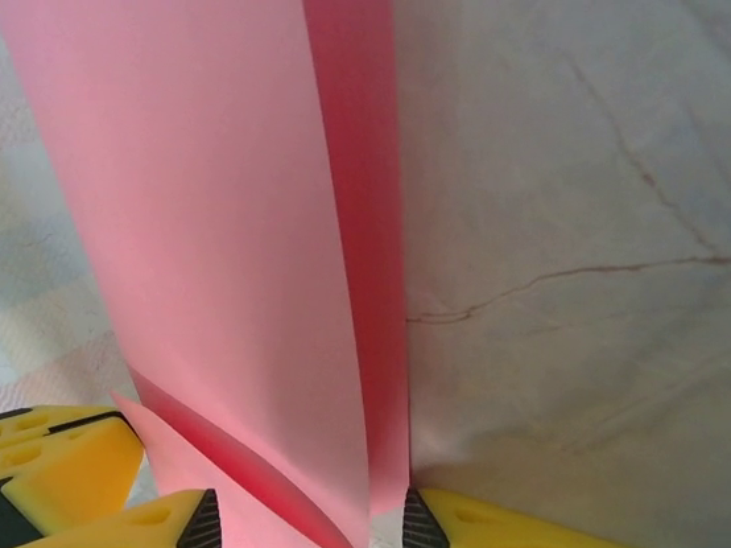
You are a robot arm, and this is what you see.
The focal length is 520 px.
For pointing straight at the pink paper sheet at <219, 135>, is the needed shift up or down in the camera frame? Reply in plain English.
Camera frame says up.
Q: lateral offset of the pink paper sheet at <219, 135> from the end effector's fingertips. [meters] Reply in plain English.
0.014 m to the left or so.
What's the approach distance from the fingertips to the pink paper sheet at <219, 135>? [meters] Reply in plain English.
0.017 m.
